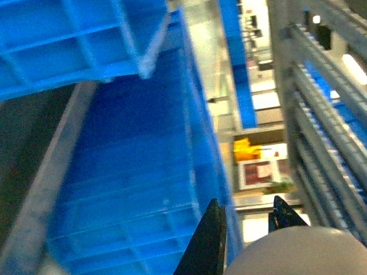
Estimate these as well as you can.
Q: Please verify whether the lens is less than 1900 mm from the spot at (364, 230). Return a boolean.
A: True
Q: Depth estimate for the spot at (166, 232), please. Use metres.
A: 0.333
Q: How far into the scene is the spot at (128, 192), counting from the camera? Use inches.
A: 14.0
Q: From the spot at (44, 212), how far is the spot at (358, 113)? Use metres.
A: 0.595
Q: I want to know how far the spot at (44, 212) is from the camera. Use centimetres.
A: 34.2
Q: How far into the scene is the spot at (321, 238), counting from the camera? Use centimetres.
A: 7.6
